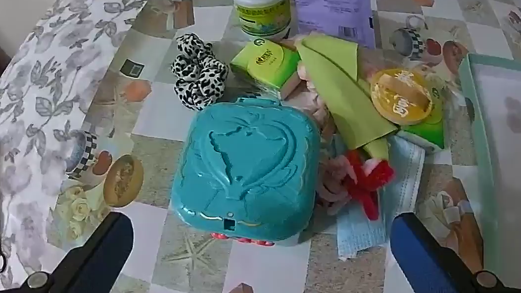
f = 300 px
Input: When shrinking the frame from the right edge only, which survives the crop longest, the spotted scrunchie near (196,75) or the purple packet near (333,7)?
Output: The spotted scrunchie.
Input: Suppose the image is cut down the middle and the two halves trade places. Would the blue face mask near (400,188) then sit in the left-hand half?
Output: Yes.
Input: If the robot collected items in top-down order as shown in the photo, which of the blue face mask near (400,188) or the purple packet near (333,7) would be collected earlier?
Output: The purple packet.
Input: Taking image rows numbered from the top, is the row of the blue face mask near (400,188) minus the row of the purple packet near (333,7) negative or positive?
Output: Positive.
